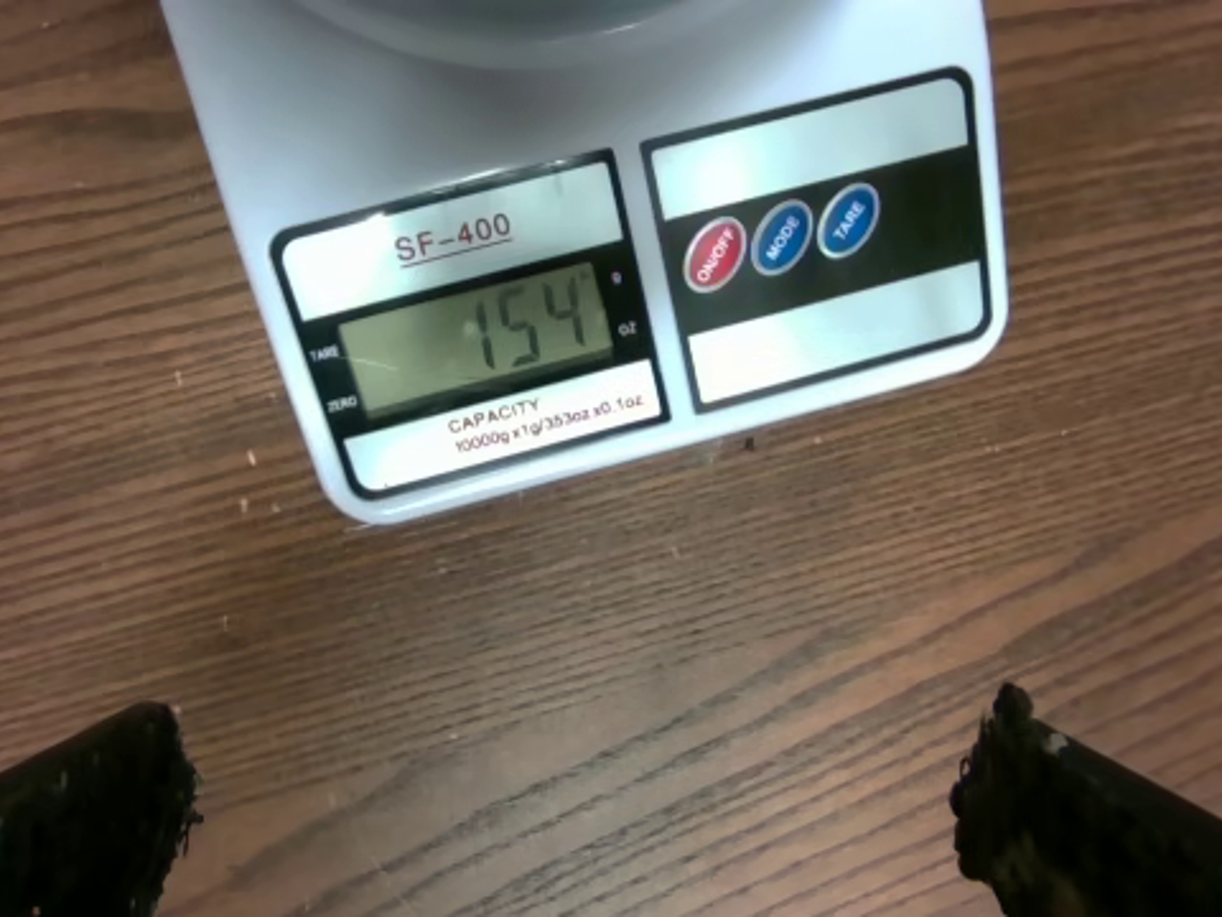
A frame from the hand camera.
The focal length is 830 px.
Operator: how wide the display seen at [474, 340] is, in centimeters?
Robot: 2.0 cm
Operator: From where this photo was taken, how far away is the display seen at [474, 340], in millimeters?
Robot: 166 mm
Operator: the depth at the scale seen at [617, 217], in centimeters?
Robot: 16.2 cm
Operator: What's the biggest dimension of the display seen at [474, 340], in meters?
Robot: 0.051 m
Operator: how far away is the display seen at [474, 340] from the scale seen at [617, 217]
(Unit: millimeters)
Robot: 37 mm
